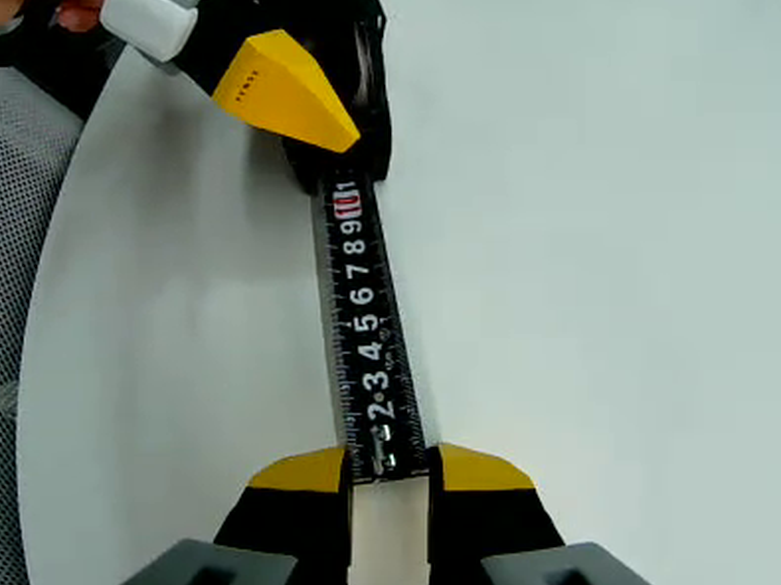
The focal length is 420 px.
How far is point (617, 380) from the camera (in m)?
0.131
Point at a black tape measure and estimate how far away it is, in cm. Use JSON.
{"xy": [384, 443], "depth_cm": 10.6}
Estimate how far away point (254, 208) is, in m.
0.179
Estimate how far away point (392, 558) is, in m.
0.106
